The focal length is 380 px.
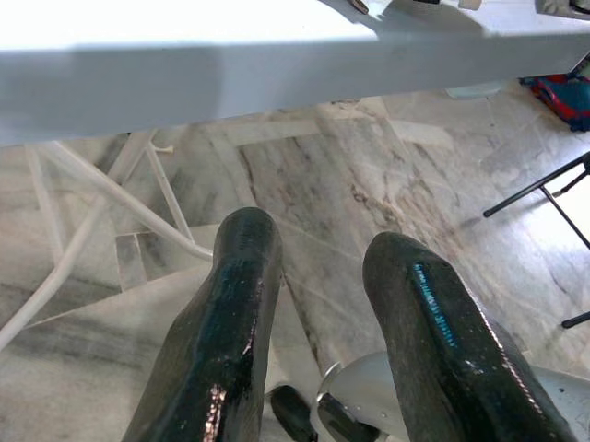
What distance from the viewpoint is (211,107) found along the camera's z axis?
156mm

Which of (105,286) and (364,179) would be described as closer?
(105,286)

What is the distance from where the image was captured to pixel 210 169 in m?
1.01

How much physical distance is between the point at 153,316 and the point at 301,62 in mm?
740

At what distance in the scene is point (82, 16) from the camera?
114 mm

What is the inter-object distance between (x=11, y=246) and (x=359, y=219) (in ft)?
2.75

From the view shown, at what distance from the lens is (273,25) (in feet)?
0.50

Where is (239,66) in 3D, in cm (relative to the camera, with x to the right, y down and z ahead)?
(-2.4, -6.1, 14.9)

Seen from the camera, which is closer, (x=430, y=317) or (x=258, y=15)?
(x=430, y=317)

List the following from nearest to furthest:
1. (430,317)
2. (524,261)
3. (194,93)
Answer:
(430,317), (194,93), (524,261)

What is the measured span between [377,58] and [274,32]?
0.231ft

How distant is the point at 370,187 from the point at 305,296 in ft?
1.45

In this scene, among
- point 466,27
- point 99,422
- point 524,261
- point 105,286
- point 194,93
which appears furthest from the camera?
point 524,261

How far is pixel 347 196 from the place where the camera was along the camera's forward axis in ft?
3.71

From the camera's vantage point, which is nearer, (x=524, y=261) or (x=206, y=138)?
(x=206, y=138)

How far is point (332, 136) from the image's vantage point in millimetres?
1243

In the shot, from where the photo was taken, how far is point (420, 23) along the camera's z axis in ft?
0.69

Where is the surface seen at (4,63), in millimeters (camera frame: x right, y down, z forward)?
(-79, -43, 101)

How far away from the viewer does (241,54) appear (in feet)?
0.47

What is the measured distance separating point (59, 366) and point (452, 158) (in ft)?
4.40

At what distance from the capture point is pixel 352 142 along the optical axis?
4.143ft

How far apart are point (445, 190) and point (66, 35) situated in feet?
4.35

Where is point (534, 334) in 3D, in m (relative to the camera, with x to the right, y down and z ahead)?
(0.695, 0.335, 1.101)
